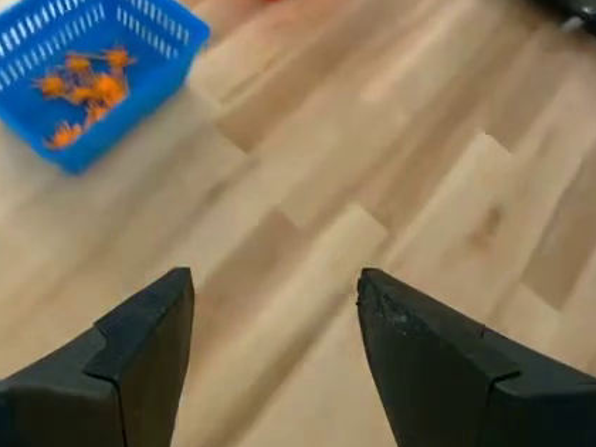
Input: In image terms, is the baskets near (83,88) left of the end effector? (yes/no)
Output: yes
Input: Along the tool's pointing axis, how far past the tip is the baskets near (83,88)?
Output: 279 millimeters
